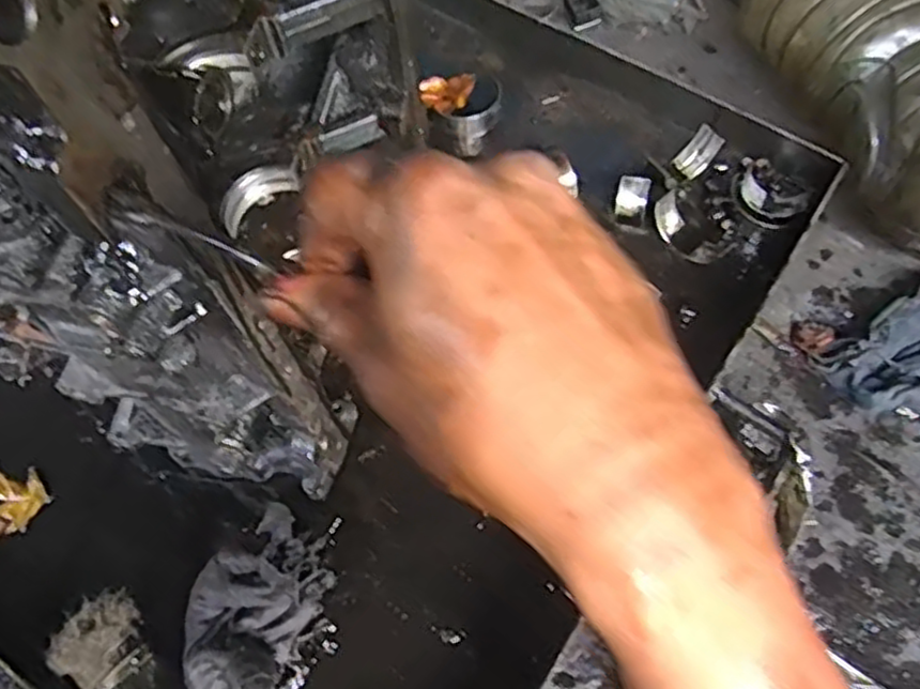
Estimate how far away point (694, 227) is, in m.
0.64
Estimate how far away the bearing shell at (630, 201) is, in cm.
67.1
